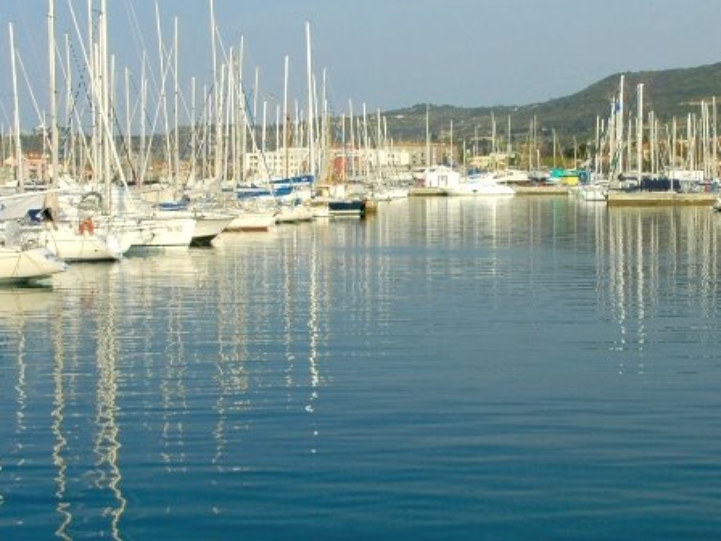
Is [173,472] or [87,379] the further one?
[87,379]

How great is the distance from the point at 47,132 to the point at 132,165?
16.7 metres

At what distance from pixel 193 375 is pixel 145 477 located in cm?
749

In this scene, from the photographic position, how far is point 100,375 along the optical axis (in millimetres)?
22004

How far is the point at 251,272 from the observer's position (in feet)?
146

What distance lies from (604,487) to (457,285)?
24951 mm

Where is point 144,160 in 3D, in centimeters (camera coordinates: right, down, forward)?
(-1056, -541, 7647)

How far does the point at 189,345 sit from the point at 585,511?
46.7 ft

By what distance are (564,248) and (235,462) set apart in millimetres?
42171

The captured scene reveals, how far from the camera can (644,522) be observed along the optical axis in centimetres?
1206

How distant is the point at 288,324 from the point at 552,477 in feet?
50.9

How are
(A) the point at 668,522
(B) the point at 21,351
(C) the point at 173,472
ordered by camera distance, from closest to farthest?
(A) the point at 668,522
(C) the point at 173,472
(B) the point at 21,351

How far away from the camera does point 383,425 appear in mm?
17076

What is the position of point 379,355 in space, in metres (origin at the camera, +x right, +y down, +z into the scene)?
(0.29, 1.31, 23.93)

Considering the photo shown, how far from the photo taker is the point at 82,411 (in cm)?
1873

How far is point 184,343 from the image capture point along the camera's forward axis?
2616cm

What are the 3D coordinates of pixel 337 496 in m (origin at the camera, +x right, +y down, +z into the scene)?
(-0.19, 1.94, 13.28)

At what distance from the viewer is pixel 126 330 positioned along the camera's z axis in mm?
28460

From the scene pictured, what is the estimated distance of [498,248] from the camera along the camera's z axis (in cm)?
5646

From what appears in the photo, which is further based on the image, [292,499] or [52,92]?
[52,92]

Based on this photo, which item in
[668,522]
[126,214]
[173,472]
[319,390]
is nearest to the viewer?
[668,522]

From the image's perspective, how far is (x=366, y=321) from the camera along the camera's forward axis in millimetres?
29414

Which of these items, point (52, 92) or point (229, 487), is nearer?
point (229, 487)
